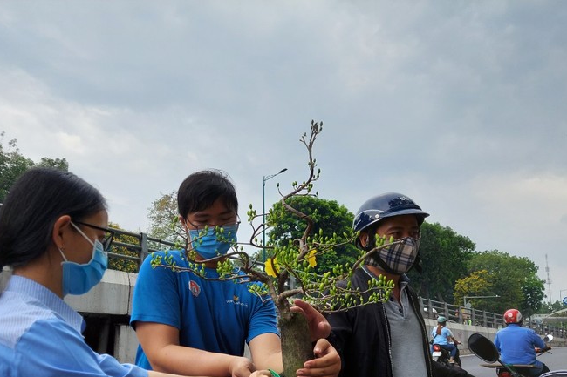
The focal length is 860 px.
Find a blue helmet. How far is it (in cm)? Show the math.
Pixel: (385, 210)
Opposite edges: (355, 216), (419, 206)
Apparent size = sqrt((419 - 355)**2 + (216 - 206)**2) = 65 px
True size ~ 19.9 cm
Depth = focal length * true size / apparent size = 860 * 19.9 / 65 = 263.3 cm
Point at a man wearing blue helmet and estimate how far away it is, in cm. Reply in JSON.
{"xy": [395, 352], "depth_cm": 255.8}
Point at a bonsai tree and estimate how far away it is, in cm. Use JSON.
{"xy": [293, 270], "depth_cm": 210.0}
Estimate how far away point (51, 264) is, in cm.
203.6
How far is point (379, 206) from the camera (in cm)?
267.5
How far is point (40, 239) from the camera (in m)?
2.009
